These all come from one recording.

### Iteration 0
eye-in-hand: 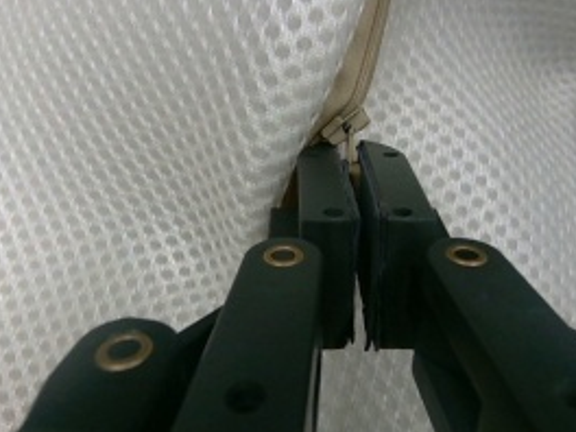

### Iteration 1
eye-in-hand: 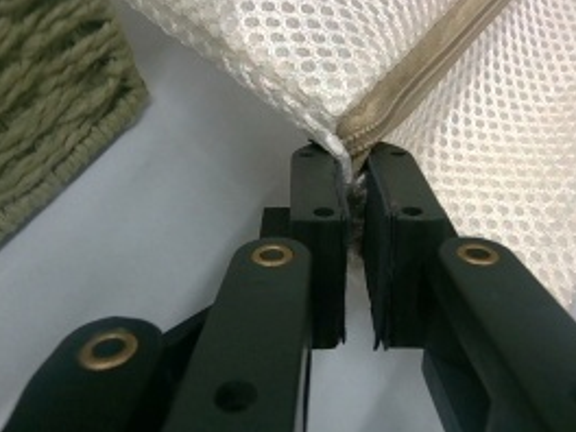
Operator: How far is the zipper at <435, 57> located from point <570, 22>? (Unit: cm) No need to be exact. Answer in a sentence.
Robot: The estimated distance from point <570, 22> to the zipper at <435, 57> is 6 centimetres.
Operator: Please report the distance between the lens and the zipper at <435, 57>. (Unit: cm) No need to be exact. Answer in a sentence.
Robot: The photo places the zipper at <435, 57> at a depth of 13 centimetres.
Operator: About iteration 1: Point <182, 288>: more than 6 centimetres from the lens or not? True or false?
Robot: True.
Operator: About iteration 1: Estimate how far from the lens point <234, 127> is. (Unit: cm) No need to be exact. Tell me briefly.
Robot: Measured from the camera, point <234, 127> is 15 centimetres away.
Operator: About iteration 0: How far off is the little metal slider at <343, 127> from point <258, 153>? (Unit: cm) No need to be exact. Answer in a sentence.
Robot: Going straight from point <258, 153> to the little metal slider at <343, 127> covers 2 centimetres.
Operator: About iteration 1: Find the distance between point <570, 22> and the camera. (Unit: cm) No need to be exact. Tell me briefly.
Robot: The distance between the lens and point <570, 22> is 15 centimetres.
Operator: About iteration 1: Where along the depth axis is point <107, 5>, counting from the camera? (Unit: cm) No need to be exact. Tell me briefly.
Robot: From the lens, point <107, 5> is about 11 centimetres away.
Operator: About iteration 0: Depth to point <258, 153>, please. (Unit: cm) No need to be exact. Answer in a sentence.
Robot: The estimated depth of point <258, 153> from the camera is 11 centimetres.
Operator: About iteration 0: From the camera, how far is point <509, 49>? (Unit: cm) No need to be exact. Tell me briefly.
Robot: The distance from the camera to point <509, 49> is 14 centimetres.
